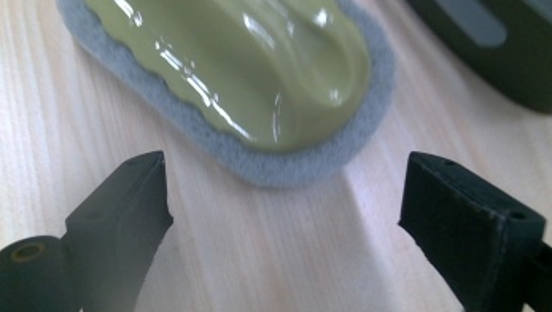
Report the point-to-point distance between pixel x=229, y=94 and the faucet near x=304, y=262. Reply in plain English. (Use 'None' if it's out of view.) None
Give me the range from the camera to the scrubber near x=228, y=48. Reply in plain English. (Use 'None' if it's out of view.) 113 millimetres from the camera.
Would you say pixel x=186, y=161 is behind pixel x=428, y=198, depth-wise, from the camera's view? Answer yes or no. Yes.
